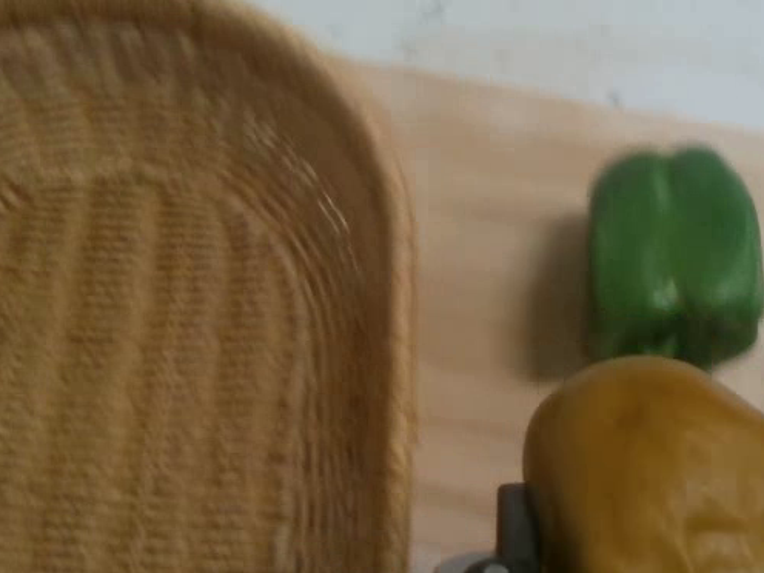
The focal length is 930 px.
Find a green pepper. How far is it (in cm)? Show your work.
Pixel: (676, 265)
Opposite edges: (590, 257), (760, 257)
Apparent size = 760 - 590 = 170 px
Actual size: about 5.7 cm
Depth = focal length * actual size / apparent size = 930 * 5.7 / 170 = 31.2 cm
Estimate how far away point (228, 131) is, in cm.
38.6
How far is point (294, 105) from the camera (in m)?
0.361
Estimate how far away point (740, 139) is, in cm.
40.6
